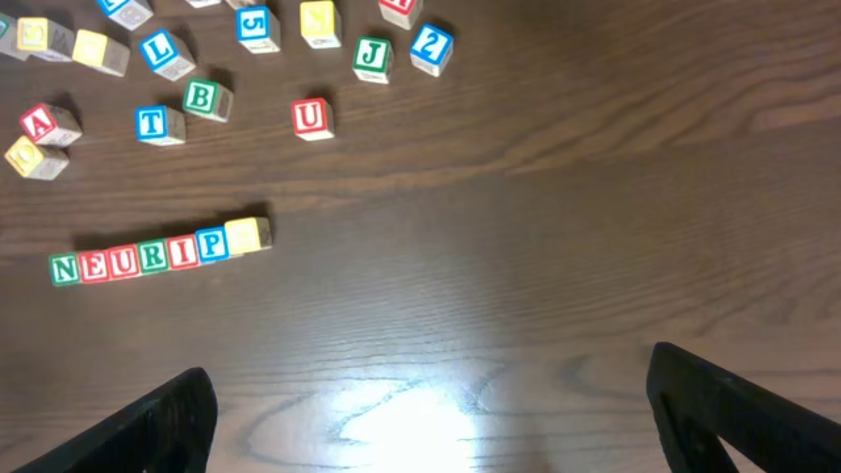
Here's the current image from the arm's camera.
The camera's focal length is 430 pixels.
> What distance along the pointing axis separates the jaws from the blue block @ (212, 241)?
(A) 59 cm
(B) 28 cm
(B)
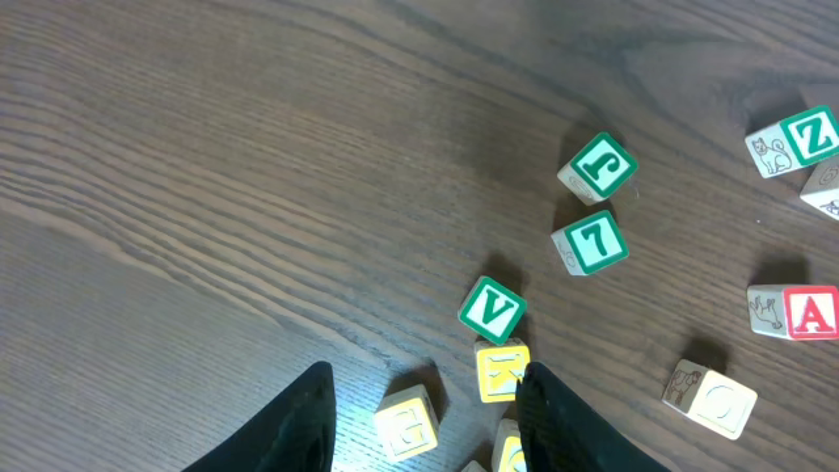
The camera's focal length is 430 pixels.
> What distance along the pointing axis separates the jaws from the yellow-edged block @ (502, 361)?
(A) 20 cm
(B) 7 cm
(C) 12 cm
(C)
